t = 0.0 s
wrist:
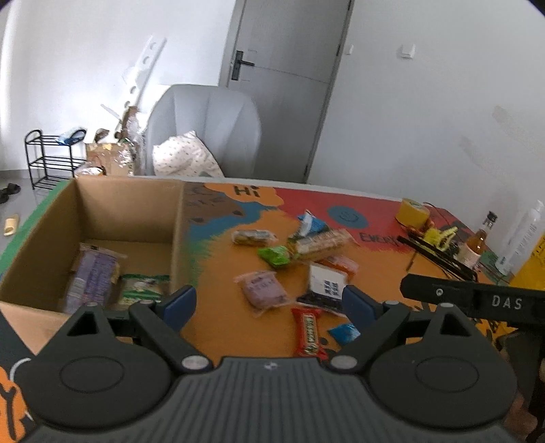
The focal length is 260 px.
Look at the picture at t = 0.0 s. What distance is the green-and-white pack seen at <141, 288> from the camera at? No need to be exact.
Around 23 cm.

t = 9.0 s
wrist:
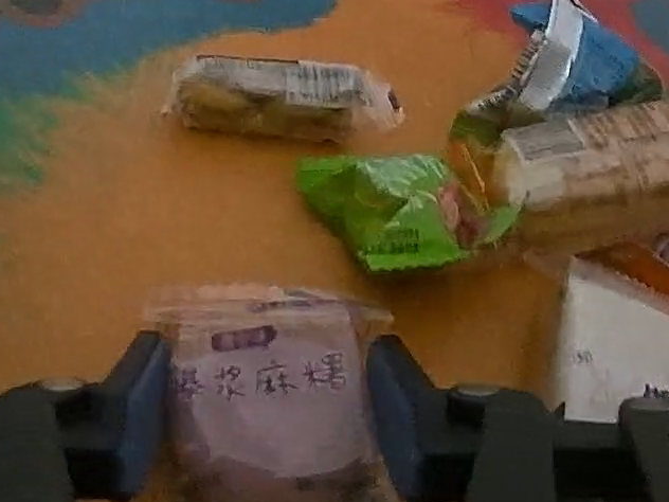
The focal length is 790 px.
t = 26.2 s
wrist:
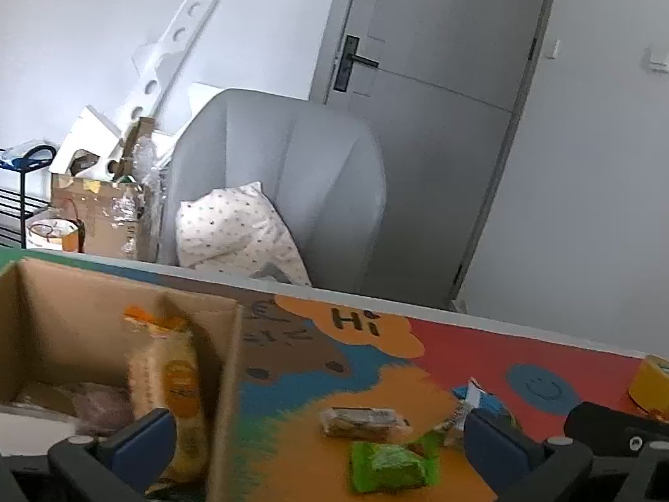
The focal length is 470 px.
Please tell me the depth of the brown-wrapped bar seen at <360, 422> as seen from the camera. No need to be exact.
Around 34 cm.

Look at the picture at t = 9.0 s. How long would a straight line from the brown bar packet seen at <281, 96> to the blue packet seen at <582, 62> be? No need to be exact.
Around 9 cm.

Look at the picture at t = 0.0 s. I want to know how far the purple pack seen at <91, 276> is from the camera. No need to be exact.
Around 21 cm.

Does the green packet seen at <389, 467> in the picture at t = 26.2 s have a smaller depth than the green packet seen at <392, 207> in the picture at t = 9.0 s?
No.

